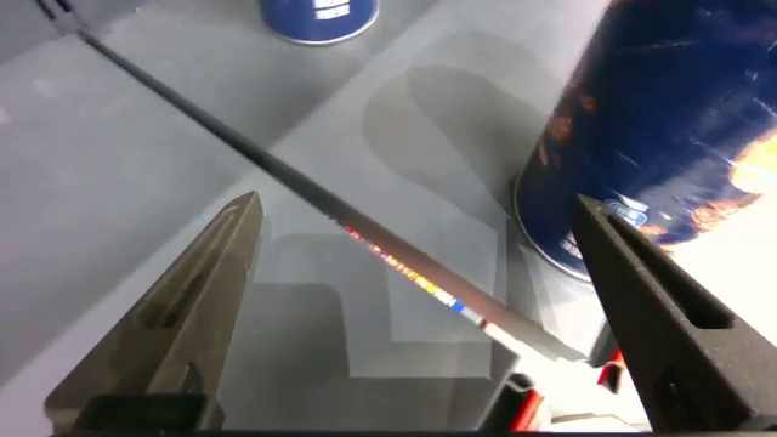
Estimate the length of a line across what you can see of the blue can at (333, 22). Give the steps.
Actual span ≈ 5.8 cm
Endpoints: (266, 22), (373, 22)
Span in the image = 373 - 266 = 107 px
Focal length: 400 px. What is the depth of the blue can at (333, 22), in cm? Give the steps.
Distance from the camera = focal length · actual span / span in the image = 400 · 5.8 / 107 = 21.7 cm
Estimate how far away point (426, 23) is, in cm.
22.7
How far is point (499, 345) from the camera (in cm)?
14.3
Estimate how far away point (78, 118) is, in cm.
19.2
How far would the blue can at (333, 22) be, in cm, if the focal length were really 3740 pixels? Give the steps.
Distance from the camera = focal length · actual span / span in the image = 3740 · 5.8 / 107 = 202.7 cm
